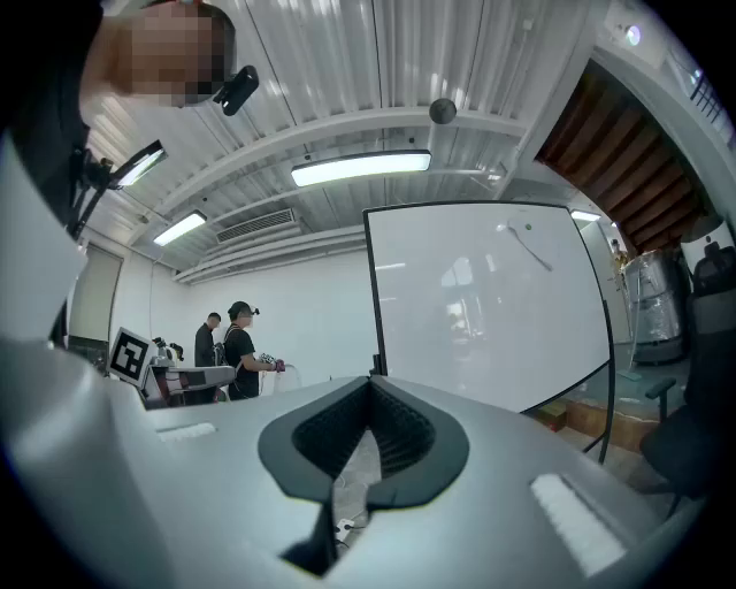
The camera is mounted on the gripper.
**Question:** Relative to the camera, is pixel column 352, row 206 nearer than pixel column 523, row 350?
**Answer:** no

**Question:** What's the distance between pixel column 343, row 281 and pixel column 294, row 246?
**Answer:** about 0.86 meters

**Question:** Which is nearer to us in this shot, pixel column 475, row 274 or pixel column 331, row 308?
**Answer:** pixel column 475, row 274

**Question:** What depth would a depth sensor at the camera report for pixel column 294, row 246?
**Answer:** about 2.35 meters

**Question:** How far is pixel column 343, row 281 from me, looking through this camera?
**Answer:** about 2.49 meters

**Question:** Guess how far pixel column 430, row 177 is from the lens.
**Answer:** about 1.75 meters

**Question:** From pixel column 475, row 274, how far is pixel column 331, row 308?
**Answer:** about 2.07 meters

